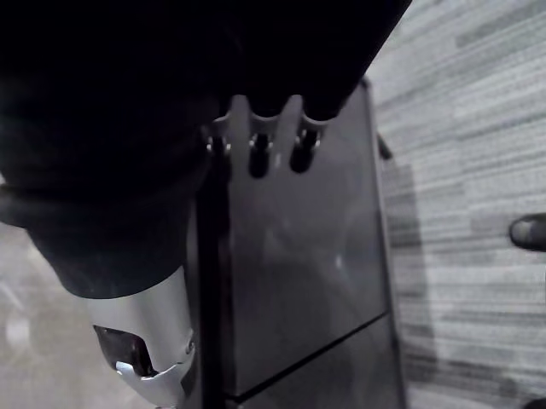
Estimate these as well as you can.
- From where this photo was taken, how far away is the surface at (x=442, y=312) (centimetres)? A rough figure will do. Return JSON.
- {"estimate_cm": 55}
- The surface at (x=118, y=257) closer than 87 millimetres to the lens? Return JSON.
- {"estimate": true}
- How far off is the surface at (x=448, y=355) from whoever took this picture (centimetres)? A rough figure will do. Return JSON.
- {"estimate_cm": 53}
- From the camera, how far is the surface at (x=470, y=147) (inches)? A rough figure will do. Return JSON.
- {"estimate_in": 21}
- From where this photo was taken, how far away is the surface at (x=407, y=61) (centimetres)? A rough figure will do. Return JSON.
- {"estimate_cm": 64}
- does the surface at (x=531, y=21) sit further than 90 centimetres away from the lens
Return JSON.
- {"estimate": false}
